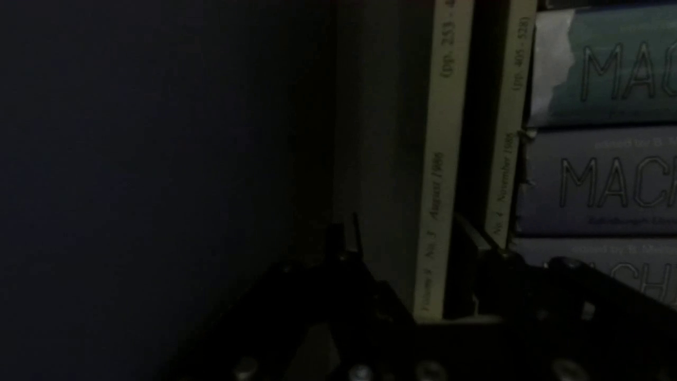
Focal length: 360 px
I'm checking: the similar thin volume @ <511, 116> further than 0.09 m from the camera? True or false?
=> True
I'm checking: the point at <494, 15> further than 0.3 m from the camera? True or false?
=> False
I'm checking: the point at <540, 116> further than 0.069 m from the camera? True or false?
=> True
I'm checking: the point at <676, 104> further than 0.05 m from the camera? True or false?
=> True
I'm checking: the point at <615, 16> further than 0.083 m from the camera? True or false?
=> True
I'm checking: the point at <546, 46> further than 0.2 m from the camera? True or false?
=> False
Quick one: depth of the point at <670, 270>?
=> About 0.144 m from the camera.
